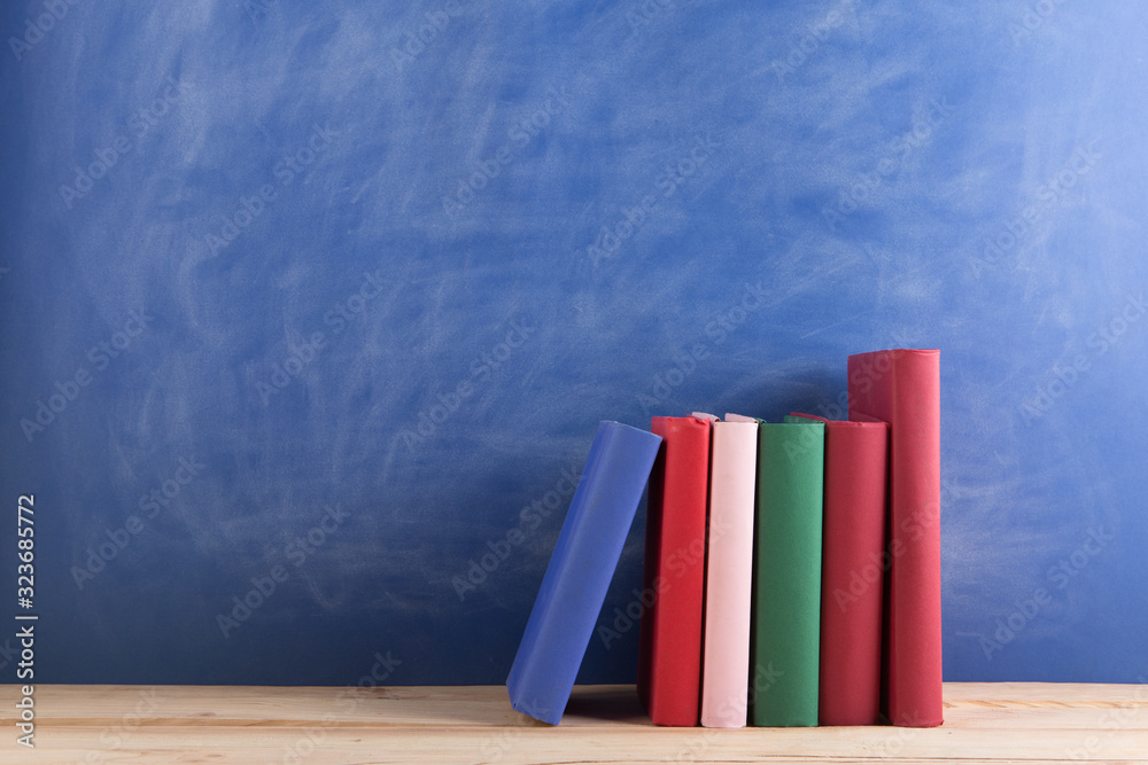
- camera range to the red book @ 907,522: 726 mm
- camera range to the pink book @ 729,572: 720 mm
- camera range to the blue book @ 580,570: 706 mm
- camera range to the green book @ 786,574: 722 mm
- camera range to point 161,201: 843 mm
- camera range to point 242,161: 847 mm
